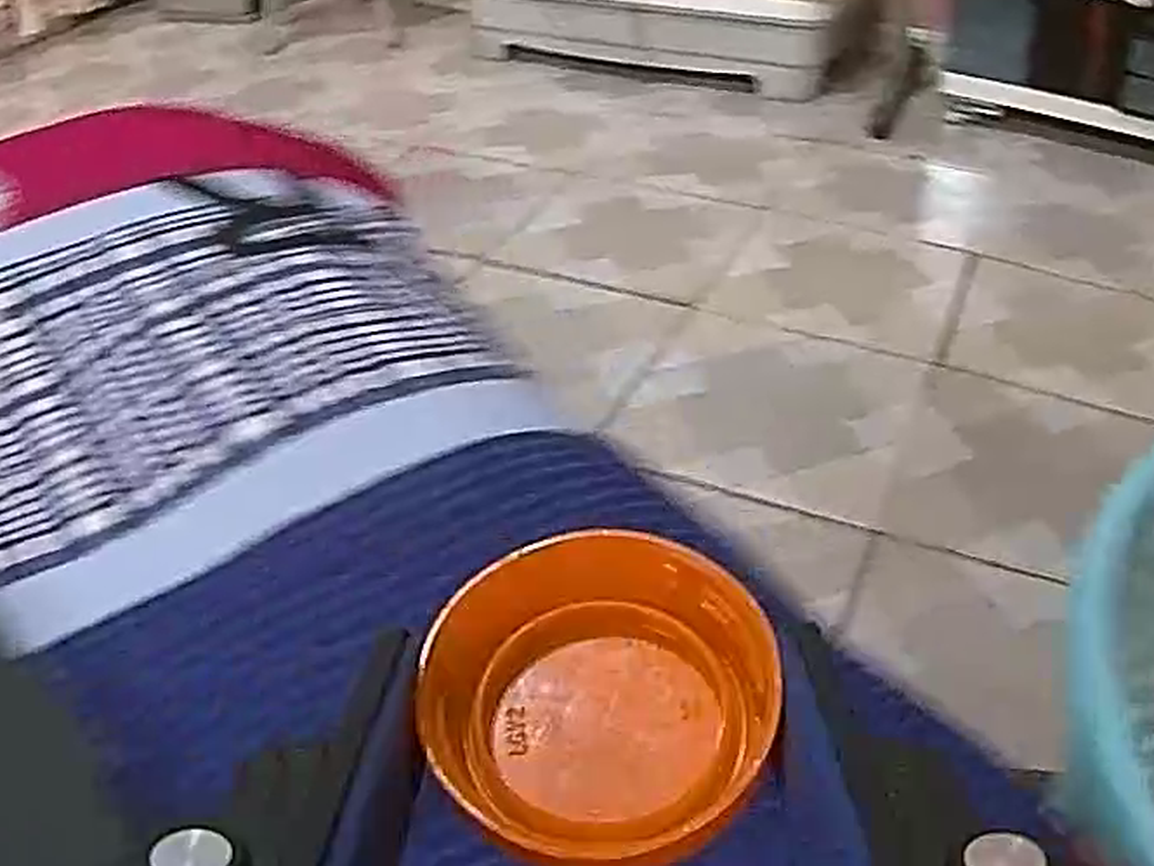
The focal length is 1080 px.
Operator: How wide does the hand have to open to take the orange plastic lid in centimetres?
Robot: 3.7
